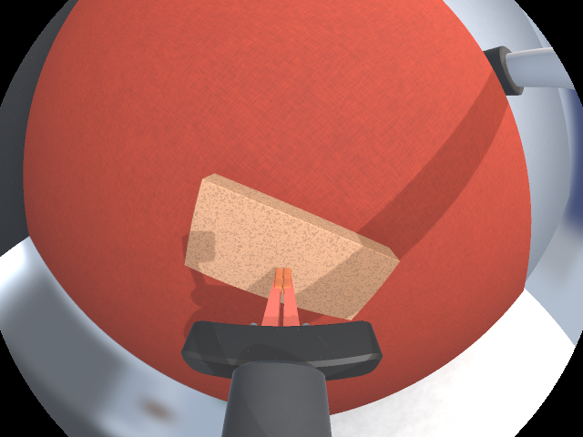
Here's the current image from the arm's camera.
Prompt: How do the spot at (x=110, y=191) and the spot at (x=190, y=96) compare, which is closer to the camera?
Response: the spot at (x=190, y=96)

Prompt: Which lies at the greater depth: the spot at (x=332, y=73) or the spot at (x=478, y=245)?
Response: the spot at (x=478, y=245)

Prompt: Between the spot at (x=414, y=108) and the spot at (x=114, y=210), which is at greater depth?
Response: the spot at (x=114, y=210)

Prompt: Using depth, how far is the box at pixel (x=283, y=237) from the spot at (x=114, y=210)? [meters]
Response: 0.261 meters

Prompt: the depth at the box at pixel (x=283, y=237)? [meters]
Response: 0.181 meters

Prompt: Tell me the distance from the camera to the spot at (x=158, y=49). [meters]
Response: 0.128 meters

